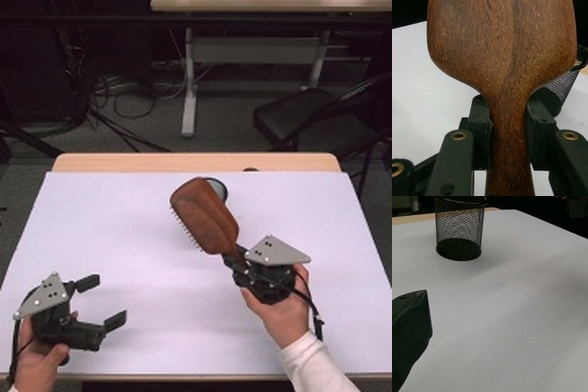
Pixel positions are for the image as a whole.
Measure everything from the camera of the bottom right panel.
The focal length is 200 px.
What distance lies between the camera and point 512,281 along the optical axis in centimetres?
32.5

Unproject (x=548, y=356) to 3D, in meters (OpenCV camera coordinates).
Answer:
(0.066, 0.070, 0.213)

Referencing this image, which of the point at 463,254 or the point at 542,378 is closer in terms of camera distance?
the point at 542,378

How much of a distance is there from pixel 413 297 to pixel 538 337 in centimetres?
18.3

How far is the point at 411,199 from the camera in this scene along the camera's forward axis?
1.72 meters

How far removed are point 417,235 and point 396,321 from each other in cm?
38.5

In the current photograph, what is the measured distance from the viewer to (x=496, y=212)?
2.042ft

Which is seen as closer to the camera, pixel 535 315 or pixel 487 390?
pixel 487 390

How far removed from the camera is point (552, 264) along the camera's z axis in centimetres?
39.3

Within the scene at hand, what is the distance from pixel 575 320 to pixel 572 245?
0.30 m

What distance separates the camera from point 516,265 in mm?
371

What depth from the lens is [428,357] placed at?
201 millimetres

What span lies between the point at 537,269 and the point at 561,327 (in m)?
0.15

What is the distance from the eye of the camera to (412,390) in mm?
173

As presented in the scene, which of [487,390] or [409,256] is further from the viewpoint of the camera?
[409,256]

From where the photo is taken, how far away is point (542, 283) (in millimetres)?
333

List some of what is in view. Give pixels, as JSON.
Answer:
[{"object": "mesh cup", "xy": [458, 223]}]

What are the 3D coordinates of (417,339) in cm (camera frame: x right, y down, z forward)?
(-2.9, 1.9, 8.2)
